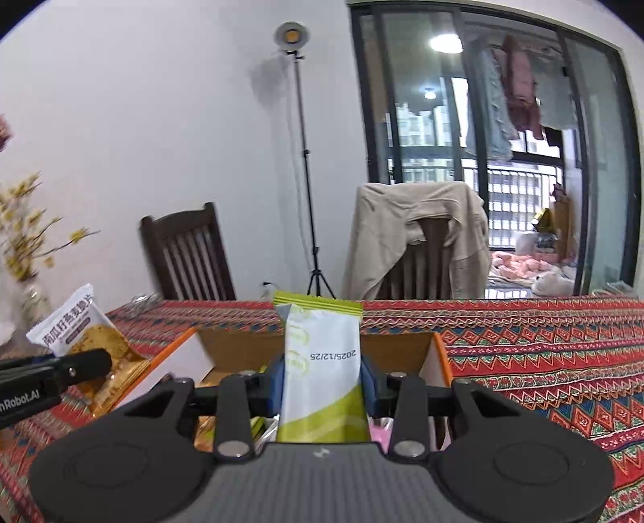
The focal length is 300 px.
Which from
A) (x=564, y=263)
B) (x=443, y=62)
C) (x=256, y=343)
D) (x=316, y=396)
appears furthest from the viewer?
(x=564, y=263)

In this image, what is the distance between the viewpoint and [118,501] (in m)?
0.033

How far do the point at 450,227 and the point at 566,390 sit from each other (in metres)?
0.810

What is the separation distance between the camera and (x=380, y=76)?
1.555 metres

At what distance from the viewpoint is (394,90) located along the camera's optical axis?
1556 millimetres

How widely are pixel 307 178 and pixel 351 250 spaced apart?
25.39 inches

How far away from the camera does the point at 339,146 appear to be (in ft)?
5.418

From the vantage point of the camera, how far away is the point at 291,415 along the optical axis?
111 millimetres

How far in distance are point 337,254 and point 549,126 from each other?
2.437 metres

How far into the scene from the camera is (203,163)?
1084mm

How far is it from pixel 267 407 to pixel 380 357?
0.276 m

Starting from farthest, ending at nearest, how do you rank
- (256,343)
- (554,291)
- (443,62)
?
1. (554,291)
2. (443,62)
3. (256,343)

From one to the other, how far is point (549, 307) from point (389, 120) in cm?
159.5

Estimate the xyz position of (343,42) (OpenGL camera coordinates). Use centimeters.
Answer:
(13.1, 159.1, -142.3)

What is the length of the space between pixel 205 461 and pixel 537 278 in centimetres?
301.3

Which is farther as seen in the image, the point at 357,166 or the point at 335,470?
the point at 357,166

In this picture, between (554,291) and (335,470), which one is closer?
(335,470)

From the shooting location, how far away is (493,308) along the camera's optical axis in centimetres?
51.1

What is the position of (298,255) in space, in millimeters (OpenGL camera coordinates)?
(-160, 234, -1971)

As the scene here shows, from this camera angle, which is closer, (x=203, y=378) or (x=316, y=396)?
(x=316, y=396)

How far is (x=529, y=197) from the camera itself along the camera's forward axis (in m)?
2.947

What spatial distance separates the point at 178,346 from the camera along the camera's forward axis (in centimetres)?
35.8

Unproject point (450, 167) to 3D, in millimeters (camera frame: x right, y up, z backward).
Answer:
(845, 819, -1740)
